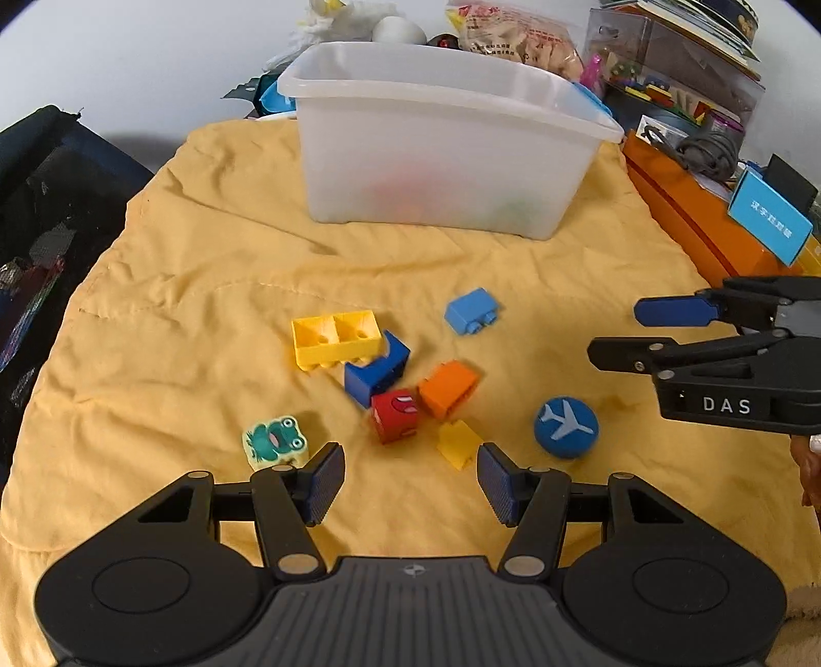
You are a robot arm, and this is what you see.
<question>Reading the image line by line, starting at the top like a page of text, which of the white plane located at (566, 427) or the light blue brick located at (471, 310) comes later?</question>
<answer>the white plane</answer>
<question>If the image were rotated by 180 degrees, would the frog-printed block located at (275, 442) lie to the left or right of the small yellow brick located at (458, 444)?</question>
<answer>right</answer>
